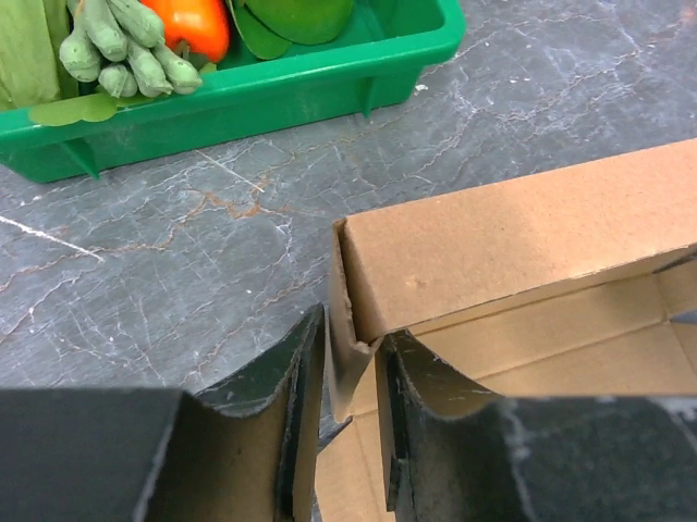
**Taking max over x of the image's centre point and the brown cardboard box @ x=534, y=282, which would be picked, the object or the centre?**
The object

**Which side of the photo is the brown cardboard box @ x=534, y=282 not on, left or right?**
Left

